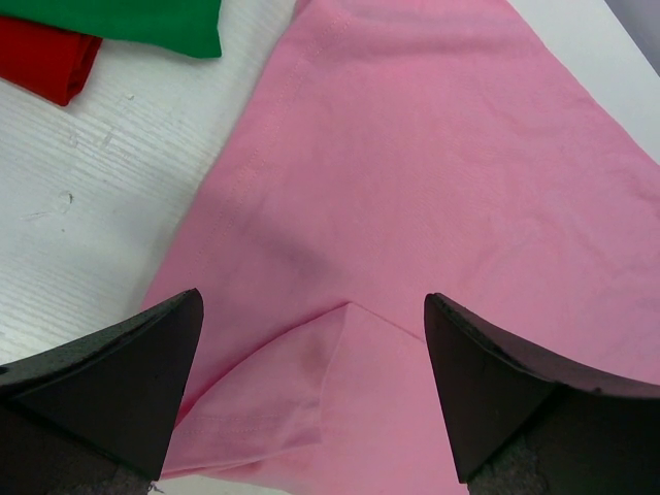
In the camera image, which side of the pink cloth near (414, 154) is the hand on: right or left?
left
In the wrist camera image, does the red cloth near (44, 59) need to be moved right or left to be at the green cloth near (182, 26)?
right
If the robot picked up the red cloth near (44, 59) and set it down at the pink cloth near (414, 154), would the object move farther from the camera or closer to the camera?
farther
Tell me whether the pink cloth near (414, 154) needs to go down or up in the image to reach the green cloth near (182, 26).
up
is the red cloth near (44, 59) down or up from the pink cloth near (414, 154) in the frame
up
